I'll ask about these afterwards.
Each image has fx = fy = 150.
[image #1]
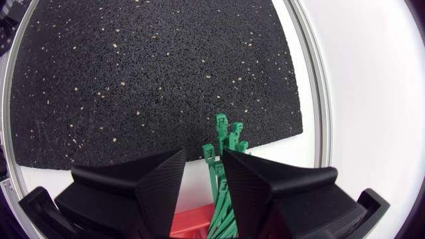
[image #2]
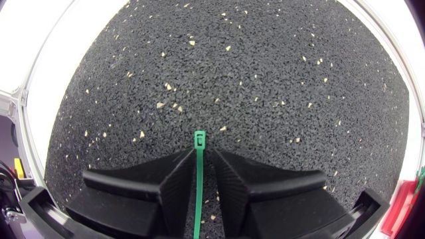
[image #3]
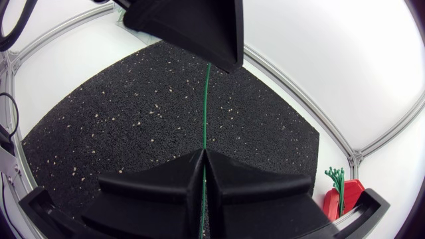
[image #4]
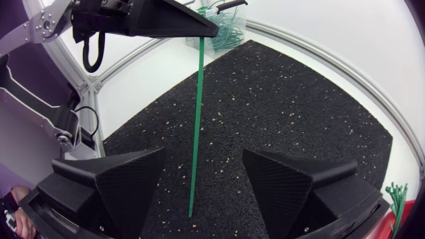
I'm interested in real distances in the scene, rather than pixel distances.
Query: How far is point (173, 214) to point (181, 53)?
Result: 52.4 cm
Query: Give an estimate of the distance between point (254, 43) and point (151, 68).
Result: 38.7 cm
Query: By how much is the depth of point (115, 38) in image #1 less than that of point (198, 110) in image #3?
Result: 14.1 cm
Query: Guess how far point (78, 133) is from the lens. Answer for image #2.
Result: 14.0 cm
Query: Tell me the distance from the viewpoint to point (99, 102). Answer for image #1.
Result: 15.8 cm
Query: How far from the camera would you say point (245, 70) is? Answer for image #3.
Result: 44.9 cm
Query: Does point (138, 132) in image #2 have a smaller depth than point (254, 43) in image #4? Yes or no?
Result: Yes
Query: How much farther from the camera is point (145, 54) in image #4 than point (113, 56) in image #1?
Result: 45.1 cm
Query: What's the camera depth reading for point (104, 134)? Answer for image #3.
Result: 21.2 cm
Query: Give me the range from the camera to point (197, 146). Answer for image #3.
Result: 26.4 cm
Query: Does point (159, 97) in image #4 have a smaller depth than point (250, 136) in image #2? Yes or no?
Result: No
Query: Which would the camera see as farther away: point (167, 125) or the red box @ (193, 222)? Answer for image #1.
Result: Point (167, 125)
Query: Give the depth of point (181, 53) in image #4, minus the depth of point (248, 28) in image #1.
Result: 30.5 cm
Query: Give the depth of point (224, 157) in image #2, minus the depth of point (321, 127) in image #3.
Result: -40.6 cm
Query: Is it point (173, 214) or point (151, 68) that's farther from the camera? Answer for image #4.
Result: Point (151, 68)
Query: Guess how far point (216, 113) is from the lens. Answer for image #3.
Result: 31.9 cm
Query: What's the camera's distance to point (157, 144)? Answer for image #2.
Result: 12.6 cm
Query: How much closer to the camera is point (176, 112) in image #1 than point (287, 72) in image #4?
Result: 17.0 cm
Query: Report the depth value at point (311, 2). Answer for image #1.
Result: 26.8 cm
